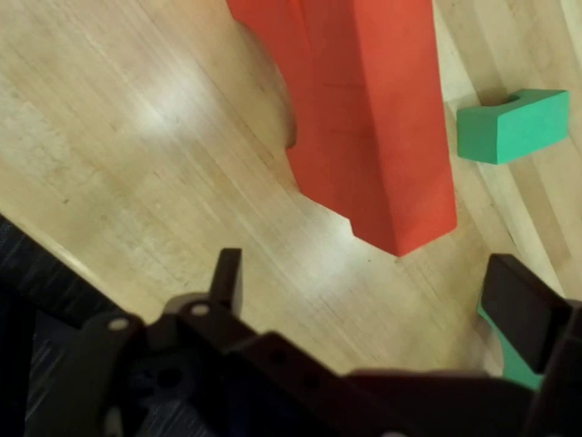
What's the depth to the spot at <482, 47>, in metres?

It's 0.338 metres away.

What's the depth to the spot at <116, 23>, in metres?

It's 0.229 metres away.

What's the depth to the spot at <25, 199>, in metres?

It's 0.230 metres away.

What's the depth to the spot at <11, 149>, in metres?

It's 0.222 metres away.

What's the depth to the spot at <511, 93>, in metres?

It's 0.363 metres away.

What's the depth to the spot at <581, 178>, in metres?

It's 0.442 metres away.

